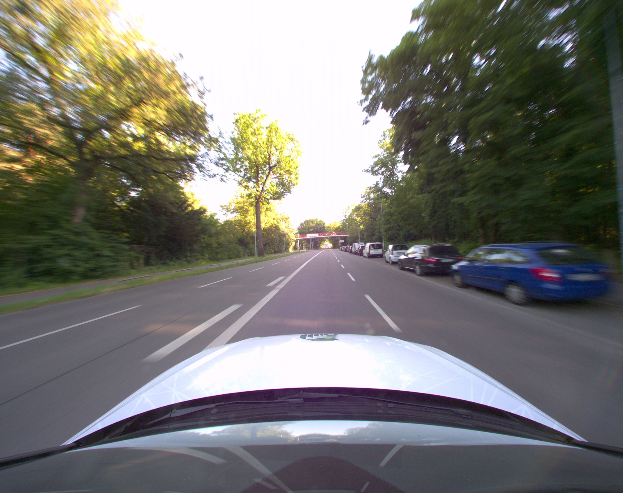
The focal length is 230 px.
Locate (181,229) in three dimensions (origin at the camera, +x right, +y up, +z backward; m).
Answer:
(-10.73, 1.22, -18.56)

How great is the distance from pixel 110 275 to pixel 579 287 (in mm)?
18978

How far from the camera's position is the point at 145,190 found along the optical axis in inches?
652

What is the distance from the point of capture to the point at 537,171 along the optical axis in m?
8.85

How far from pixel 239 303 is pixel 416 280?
24.6ft

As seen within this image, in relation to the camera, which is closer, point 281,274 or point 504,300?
point 504,300

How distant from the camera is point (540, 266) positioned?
528 centimetres

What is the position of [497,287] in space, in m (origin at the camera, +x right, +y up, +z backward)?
(5.02, -1.16, -6.45)

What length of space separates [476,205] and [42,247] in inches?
780

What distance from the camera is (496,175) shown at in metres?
9.05

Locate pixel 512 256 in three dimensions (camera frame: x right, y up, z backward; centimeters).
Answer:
(500, -28, -594)

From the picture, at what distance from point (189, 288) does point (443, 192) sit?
46.8ft

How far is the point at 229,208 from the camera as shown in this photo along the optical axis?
4968cm

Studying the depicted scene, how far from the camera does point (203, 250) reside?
25887 mm

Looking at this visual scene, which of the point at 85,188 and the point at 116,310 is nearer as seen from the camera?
the point at 116,310

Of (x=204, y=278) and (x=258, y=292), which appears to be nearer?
(x=258, y=292)

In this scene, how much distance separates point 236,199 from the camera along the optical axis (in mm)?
51526

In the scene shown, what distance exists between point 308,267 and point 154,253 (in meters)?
12.7

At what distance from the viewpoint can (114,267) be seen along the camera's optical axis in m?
14.0

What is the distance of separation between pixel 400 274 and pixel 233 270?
11010 millimetres

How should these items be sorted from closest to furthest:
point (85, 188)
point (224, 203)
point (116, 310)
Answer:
point (116, 310), point (85, 188), point (224, 203)

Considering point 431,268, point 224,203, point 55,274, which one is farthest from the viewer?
point 224,203

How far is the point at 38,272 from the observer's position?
11.4 metres
